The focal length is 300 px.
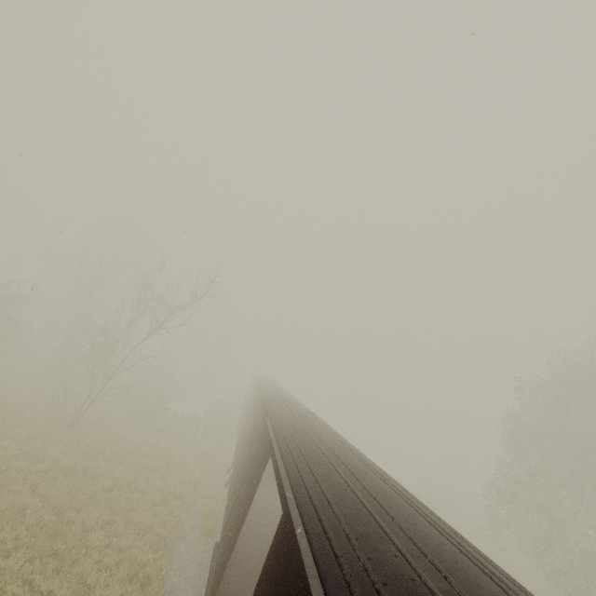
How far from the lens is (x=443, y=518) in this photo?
27531 millimetres

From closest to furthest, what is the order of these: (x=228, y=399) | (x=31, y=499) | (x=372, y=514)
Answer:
(x=372, y=514), (x=31, y=499), (x=228, y=399)

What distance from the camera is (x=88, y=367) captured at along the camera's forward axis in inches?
621

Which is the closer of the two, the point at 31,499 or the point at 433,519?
the point at 433,519

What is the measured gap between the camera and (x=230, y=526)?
7820 millimetres

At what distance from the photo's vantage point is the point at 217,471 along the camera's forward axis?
55.3 feet

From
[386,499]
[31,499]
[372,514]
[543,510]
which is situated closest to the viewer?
[372,514]

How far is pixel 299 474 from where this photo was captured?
482cm

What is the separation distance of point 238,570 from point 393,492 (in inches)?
207

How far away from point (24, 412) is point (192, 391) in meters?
20.7

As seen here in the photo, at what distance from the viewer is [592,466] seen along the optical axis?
57.4 feet

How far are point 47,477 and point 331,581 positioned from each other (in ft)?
41.6

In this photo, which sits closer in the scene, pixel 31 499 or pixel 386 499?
pixel 386 499

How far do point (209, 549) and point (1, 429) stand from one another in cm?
985

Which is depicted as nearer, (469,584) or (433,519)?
(469,584)

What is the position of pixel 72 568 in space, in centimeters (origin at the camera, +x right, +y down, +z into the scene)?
(-588, 705, 776)

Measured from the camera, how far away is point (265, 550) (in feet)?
29.3

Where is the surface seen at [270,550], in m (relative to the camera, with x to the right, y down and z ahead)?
(-0.37, 3.41, 4.02)

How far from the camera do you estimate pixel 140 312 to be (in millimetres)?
16812
